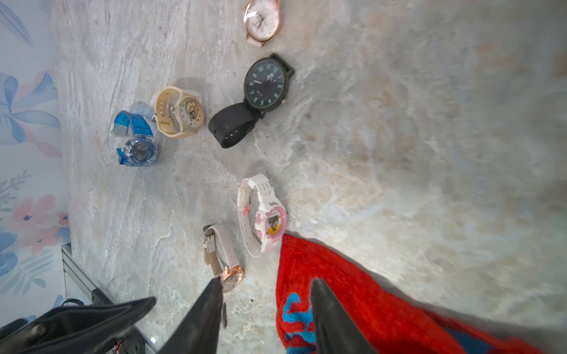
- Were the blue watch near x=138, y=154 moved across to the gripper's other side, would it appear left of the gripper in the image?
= no
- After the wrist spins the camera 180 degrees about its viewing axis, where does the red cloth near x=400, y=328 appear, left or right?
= left
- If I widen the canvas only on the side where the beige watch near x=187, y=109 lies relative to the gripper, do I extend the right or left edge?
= left
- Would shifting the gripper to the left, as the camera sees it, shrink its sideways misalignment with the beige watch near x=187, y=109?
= yes
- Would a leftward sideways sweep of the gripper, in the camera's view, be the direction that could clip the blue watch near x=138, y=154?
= yes
